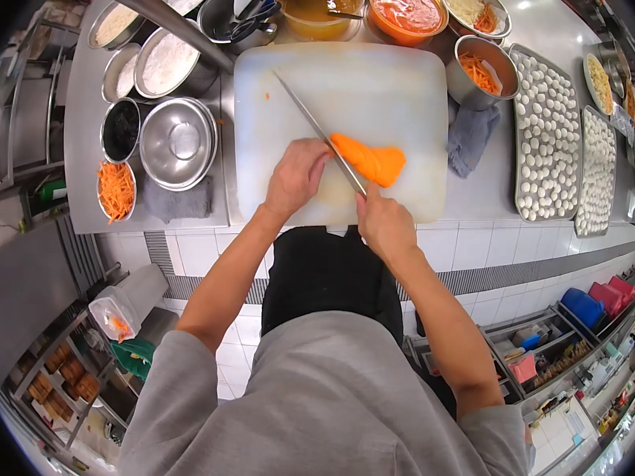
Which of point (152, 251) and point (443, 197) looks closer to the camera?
point (443, 197)

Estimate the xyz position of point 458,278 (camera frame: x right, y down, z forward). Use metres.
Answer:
(1.019, 0.301, 1.550)

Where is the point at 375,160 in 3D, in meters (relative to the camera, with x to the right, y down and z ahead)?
(0.096, -0.128, 0.381)

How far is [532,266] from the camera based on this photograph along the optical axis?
1.399 metres

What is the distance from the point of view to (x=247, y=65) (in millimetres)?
342

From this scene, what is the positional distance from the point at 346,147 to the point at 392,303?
1.247 feet

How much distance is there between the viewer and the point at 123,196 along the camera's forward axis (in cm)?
40.2

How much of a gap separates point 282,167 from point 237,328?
147.6 centimetres

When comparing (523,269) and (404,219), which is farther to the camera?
(523,269)

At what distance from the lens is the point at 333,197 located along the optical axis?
0.428 m

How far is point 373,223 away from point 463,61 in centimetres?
39.2

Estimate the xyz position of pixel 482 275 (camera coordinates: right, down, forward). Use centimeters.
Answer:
(124.8, 29.4, 153.6)

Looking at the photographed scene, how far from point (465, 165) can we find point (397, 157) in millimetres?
163

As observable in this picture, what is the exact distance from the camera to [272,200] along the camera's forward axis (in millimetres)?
393

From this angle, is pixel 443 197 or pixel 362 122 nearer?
pixel 362 122

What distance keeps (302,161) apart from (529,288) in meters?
2.195

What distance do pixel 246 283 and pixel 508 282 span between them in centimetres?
197.0

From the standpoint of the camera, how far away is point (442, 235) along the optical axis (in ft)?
4.363

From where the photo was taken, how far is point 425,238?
4.358 ft

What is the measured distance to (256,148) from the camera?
1.312ft

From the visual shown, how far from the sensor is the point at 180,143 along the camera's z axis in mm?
390
